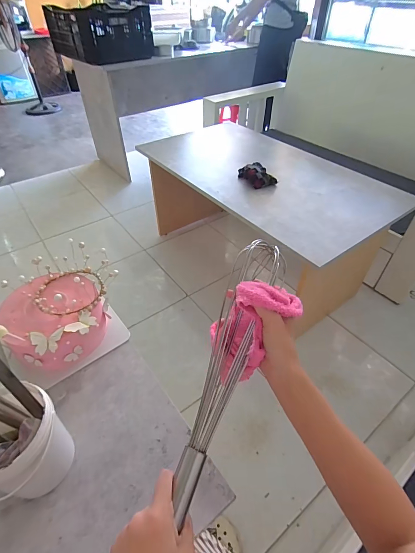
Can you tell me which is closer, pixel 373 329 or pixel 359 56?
pixel 373 329

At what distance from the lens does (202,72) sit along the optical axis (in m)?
2.060

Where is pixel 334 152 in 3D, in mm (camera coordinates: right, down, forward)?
(764, -742, 1812)

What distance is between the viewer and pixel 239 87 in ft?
6.935

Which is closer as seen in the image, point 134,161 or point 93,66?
point 93,66

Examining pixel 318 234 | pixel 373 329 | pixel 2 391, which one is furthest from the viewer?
pixel 373 329

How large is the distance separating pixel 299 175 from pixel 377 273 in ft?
1.758

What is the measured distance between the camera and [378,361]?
1.141m

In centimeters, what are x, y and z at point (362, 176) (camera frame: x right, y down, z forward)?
(56.2, -36.2, 109.9)

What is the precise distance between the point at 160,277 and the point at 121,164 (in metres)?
1.010

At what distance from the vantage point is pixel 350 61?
1525 millimetres

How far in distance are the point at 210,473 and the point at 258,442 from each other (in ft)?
1.742

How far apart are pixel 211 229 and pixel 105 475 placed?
130.9cm

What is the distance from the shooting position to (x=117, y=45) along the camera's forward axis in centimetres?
161.3

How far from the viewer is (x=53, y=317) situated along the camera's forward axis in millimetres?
556

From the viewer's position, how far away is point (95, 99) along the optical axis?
1.867m

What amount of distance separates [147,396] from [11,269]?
1381 mm

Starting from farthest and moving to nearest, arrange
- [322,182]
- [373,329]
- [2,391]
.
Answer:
1. [373,329]
2. [322,182]
3. [2,391]

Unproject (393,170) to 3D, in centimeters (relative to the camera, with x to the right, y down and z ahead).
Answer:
(94.4, -53.9, 153.0)

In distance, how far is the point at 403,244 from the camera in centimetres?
115.2

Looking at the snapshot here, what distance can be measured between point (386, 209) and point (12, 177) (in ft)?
7.758

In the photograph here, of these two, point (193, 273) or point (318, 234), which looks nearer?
point (318, 234)

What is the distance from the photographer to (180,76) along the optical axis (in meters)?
2.058
